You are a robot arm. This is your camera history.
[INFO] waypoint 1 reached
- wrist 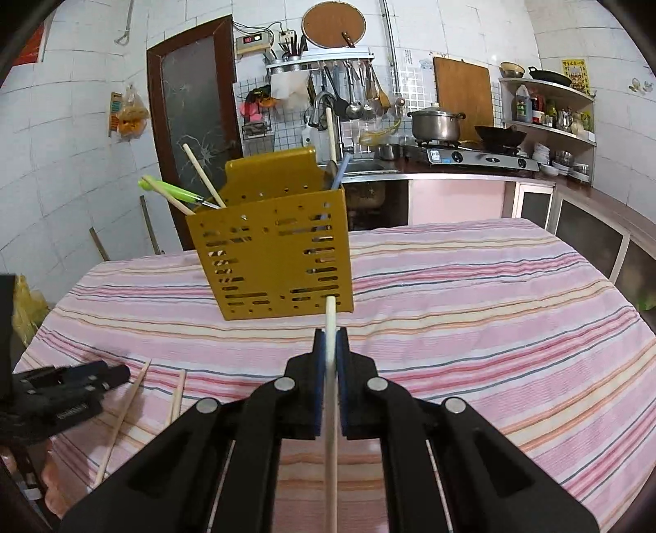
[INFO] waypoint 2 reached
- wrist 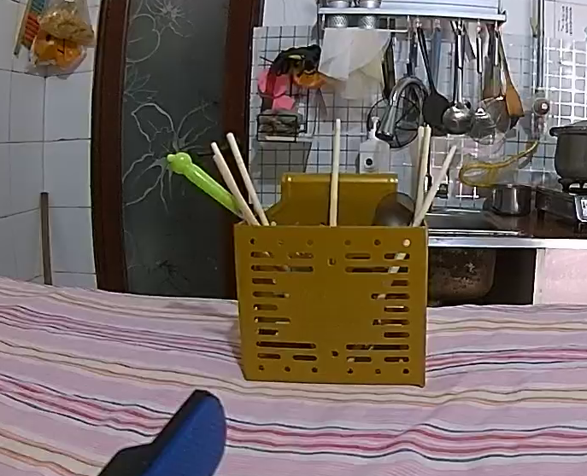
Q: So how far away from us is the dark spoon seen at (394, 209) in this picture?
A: 18.2 in
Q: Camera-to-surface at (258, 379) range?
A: 17.0 in
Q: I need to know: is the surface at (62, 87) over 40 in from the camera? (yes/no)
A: yes
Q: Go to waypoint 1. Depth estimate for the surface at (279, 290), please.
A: 9.9 in
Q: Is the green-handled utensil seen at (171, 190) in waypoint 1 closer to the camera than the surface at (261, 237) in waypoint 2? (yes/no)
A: yes
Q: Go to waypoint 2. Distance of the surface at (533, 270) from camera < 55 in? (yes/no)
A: yes
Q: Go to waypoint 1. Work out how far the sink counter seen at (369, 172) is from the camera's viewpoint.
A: 37.0 in
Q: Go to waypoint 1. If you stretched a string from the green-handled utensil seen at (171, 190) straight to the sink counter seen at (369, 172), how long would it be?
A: 33.1 in
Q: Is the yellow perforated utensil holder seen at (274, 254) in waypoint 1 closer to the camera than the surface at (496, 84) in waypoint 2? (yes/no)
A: yes
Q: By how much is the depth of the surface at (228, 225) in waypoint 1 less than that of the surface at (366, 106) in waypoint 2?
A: 55.8 in
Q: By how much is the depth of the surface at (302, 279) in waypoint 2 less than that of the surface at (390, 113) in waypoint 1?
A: 32.2 in
